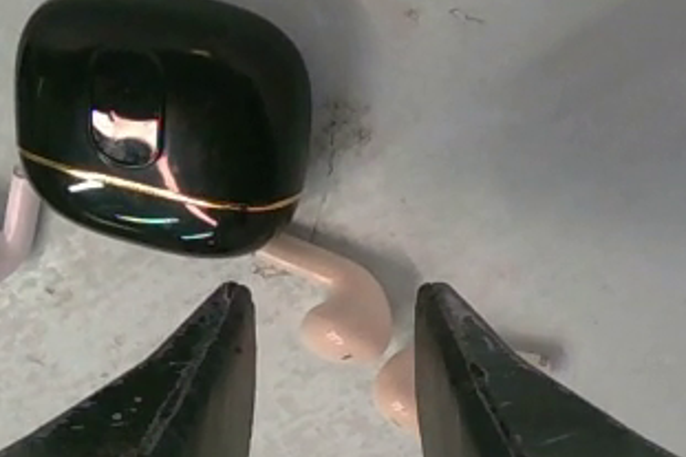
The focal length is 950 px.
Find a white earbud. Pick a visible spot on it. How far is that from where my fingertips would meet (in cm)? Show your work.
Where the fingertips would meet: at (329, 299), depth ≈ 14.9 cm
White earbud: at (349, 321), depth ≈ 17.1 cm
Ahead = object depth - fingertip depth = 17.1 - 14.9 = 2.2 cm
Right of the fingertips ≈ 0.3 cm
Down from the fingertips ≈ 0.7 cm
Distance = √(ahead² + right² + down²) = √(2.2² + 0.3² + 0.7²) = 2.3 cm
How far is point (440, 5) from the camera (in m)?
0.15
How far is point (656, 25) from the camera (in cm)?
14.4
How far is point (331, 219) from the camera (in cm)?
17.5
